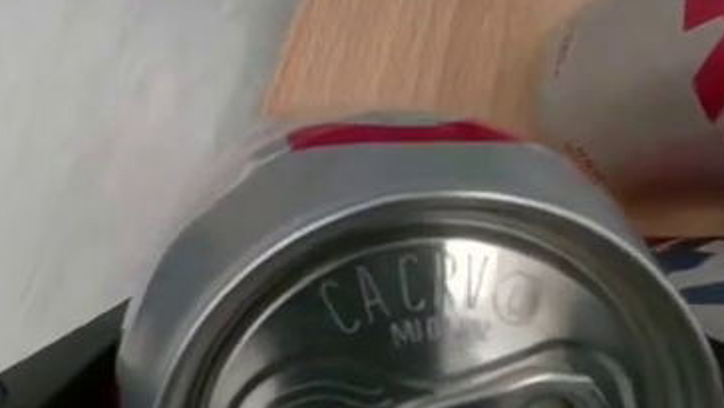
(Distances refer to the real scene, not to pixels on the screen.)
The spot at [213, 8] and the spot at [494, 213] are 18 centimeters apart.
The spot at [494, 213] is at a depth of 7 centimeters.
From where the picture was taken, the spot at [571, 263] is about 7 centimeters away.
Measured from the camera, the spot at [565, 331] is 7 centimeters away.
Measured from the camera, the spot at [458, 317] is 6 centimeters away.
